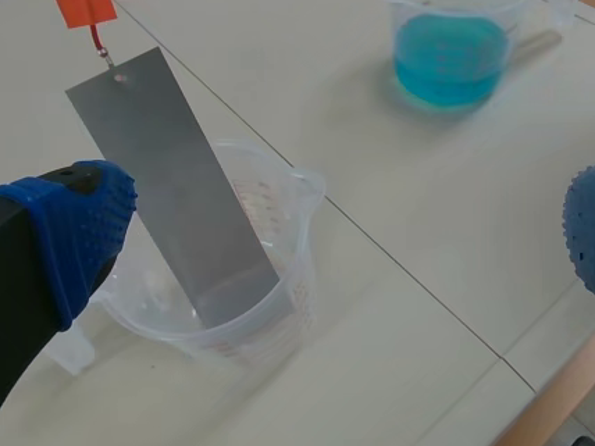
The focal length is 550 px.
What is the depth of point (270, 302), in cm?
24.8
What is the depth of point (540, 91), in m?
0.372
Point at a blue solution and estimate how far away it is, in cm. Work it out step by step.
Position in the image: (448, 57)
Edges: (395, 60), (505, 60)
Size in the image = 505 - 395 = 110 px
True size ≈ 7.0 cm
Depth = focal length * true size / size in the image = 550 * 7.0 / 110 = 35.0 cm
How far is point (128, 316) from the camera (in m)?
0.225
